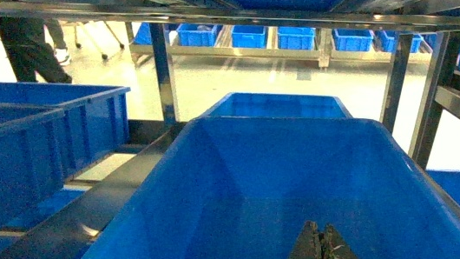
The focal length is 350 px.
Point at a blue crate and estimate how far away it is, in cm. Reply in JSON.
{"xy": [238, 104], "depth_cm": 102.5}
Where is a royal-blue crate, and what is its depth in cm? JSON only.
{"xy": [95, 128], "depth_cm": 90.8}
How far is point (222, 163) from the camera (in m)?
0.646
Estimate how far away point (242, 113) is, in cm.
104.0
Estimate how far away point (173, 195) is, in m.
0.454
